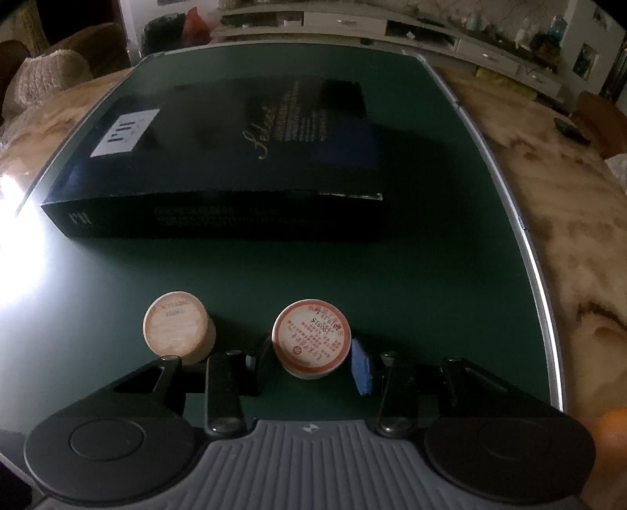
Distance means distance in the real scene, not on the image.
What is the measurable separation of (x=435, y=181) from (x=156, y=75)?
456 mm

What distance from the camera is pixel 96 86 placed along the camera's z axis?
0.398 metres

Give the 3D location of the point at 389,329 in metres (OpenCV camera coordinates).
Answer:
(0.048, 0.037, 0.173)

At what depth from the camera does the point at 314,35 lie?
1.228 meters

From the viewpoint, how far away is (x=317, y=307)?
132 mm

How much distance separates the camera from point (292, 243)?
199 mm

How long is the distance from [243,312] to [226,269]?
33 millimetres

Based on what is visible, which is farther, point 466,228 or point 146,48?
point 146,48

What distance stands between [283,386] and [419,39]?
1.840 metres

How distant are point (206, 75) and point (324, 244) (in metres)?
0.343

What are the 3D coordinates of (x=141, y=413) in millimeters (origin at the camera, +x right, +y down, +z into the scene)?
(-39, 34, 54)

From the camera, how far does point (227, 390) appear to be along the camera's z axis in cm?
7.1

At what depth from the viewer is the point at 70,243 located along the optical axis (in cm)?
19.3

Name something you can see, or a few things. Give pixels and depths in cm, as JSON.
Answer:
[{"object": "red-ringed printed lid", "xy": [310, 338], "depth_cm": 12.7}, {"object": "plain tan lid", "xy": [175, 332], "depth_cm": 14.3}, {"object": "green mat", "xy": [431, 255], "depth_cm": 20.0}]

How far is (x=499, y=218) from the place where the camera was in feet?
0.733

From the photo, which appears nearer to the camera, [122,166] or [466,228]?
[122,166]

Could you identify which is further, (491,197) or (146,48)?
(146,48)

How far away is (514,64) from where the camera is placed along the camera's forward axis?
112.3cm
